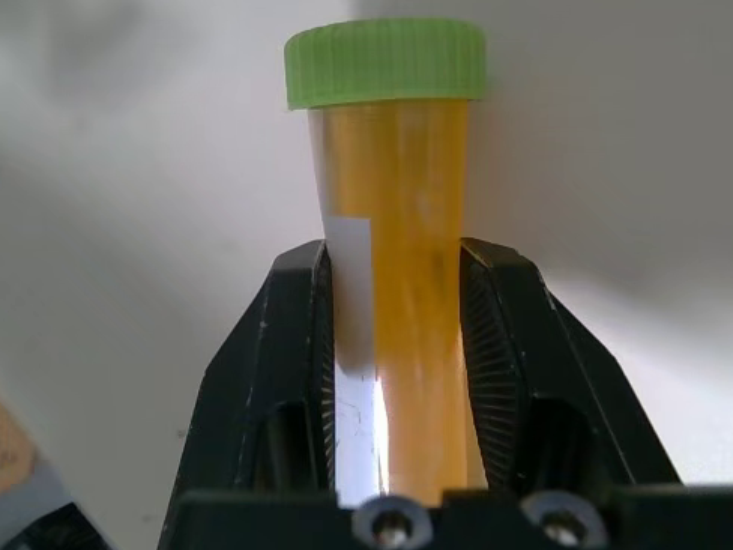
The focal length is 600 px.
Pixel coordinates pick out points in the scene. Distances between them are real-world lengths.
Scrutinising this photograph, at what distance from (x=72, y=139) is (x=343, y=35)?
11.3 centimetres

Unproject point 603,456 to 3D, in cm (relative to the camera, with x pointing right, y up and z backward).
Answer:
(2.5, -1.9, -6.4)

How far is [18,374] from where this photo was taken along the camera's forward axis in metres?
0.200

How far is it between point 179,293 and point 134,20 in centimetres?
7.1

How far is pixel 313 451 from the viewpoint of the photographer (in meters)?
0.070

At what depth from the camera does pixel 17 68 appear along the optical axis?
17.0 cm

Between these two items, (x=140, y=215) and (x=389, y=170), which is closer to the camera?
(x=389, y=170)

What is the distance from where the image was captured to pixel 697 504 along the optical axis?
5.7 cm

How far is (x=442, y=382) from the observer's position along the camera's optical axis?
0.345ft

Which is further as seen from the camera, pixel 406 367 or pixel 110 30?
pixel 110 30

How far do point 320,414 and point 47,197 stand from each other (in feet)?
0.478

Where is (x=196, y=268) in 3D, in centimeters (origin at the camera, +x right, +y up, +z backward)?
(-4.3, 0.2, -15.0)

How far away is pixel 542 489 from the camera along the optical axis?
0.074 meters

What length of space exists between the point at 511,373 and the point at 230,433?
0.034 metres

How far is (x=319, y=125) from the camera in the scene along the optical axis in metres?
0.096

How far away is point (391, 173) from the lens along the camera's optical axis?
0.092 meters

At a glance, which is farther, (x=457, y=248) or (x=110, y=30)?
(x=110, y=30)

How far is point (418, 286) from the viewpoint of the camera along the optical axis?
0.097 m

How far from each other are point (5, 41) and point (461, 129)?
0.153 meters

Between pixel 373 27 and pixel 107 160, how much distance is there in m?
0.104

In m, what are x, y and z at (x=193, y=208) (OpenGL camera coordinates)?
(-0.043, 0.017, -0.147)
